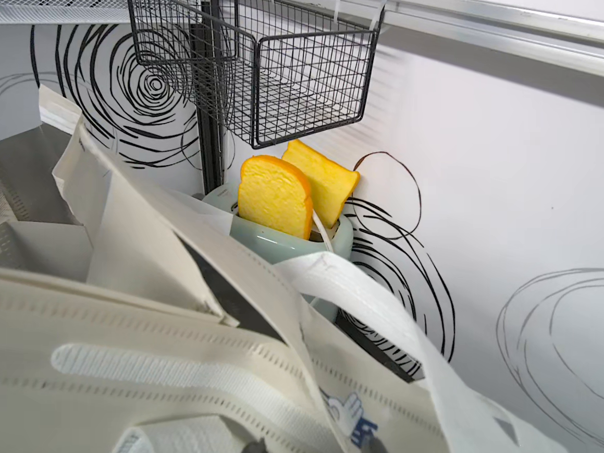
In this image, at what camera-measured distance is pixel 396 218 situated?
479 mm

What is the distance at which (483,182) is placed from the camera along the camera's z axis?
0.375 metres

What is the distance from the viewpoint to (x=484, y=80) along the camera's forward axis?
1.143ft

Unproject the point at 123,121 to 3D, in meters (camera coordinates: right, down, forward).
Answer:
(-0.315, -0.170, 0.646)

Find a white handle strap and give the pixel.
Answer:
[364,290]

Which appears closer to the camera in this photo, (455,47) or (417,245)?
(455,47)

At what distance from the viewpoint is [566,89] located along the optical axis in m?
0.300

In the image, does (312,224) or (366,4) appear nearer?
(366,4)

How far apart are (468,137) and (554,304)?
18.6cm

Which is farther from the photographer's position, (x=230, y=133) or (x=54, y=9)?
(x=230, y=133)

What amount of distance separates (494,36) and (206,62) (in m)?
0.515

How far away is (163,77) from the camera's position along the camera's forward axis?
659 millimetres

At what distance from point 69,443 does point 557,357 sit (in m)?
0.439

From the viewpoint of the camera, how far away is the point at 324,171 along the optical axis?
492 millimetres

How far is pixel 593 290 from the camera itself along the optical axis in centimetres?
32.0

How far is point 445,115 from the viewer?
0.389 metres

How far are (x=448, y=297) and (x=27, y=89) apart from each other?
2.171ft

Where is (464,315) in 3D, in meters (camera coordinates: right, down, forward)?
(0.210, 0.108, 0.434)
